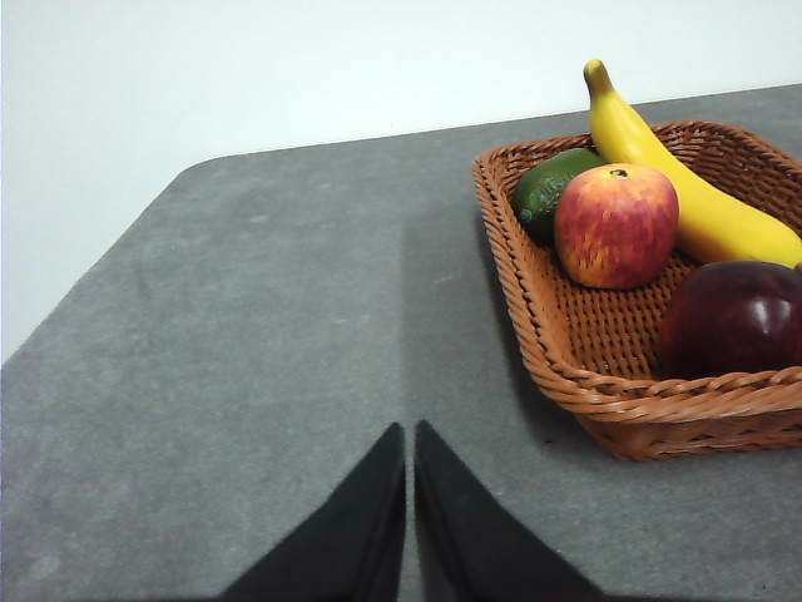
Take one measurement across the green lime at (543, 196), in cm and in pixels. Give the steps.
True size ≈ 6.7 cm
Edges: (525, 226), (575, 148)
Size in the image = √((575 - 525)² + (226 - 148)²) = 93 px
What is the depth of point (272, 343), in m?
0.36
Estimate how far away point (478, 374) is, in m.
0.31
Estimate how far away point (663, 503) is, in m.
0.23
